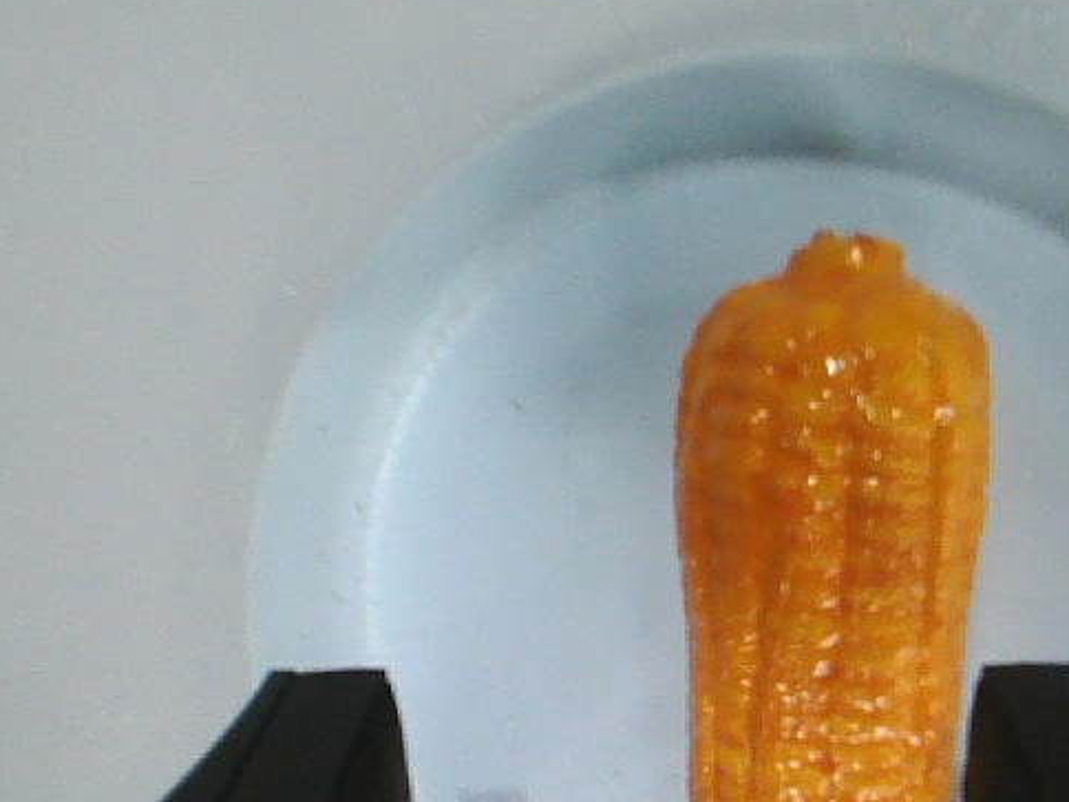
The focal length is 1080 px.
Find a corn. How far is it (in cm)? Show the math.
Position in the image: (835, 385)
Edge pixels: (688, 623), (964, 623)
Size in the image = 964 - 688 = 276 px
Physical size: about 3.8 cm
Distance = focal length * physical size / size in the image = 1080 * 3.8 / 276 = 14.9 cm
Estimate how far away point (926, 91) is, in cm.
16.7
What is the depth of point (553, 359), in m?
0.192
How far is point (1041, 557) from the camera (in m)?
0.175
